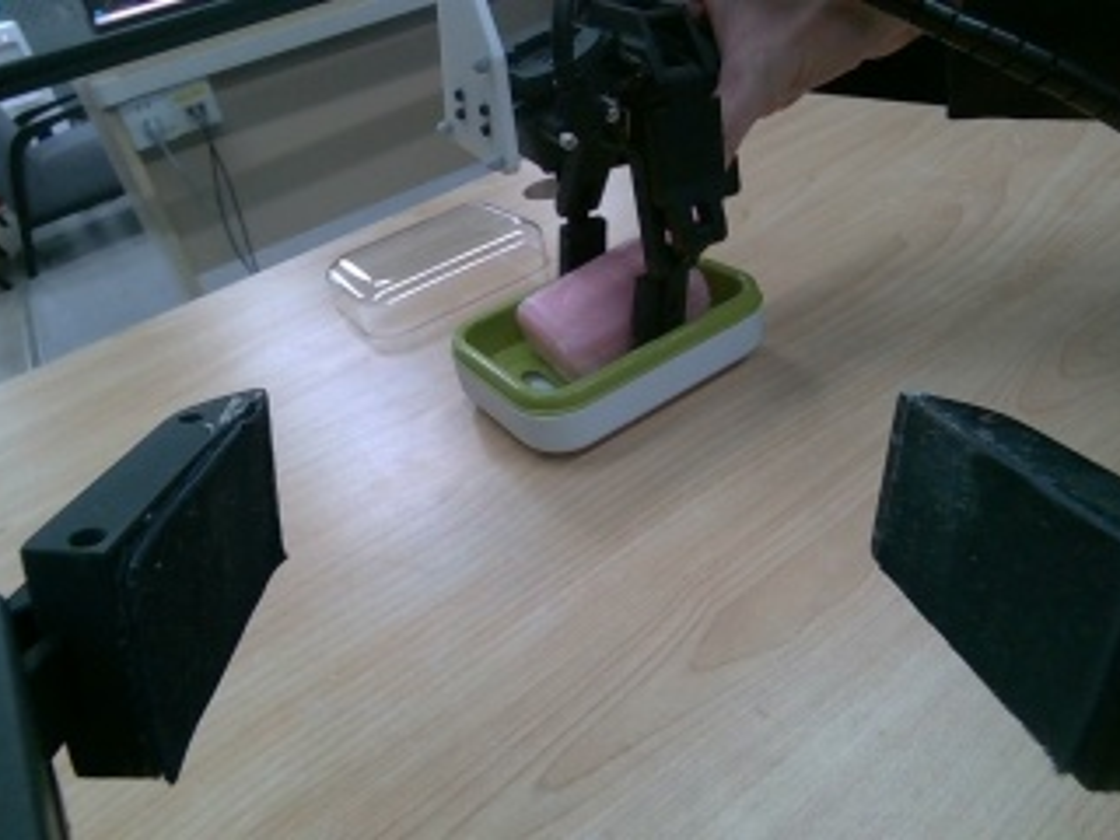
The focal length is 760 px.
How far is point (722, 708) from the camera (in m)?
0.226
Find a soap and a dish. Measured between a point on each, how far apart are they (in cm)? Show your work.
Soap: pixel (596, 313), depth ≈ 34.2 cm
Dish: pixel (600, 393), depth ≈ 31.9 cm
Gap across the image ≈ 3.7 cm
Depth gap = 34.2 - 31.9 = 2.3 cm
Distance = √(gap across the image² + depth gap²) = √(3.7² + 2.3²) = 4.4 cm
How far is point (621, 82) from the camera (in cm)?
27.0
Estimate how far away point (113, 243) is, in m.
3.032
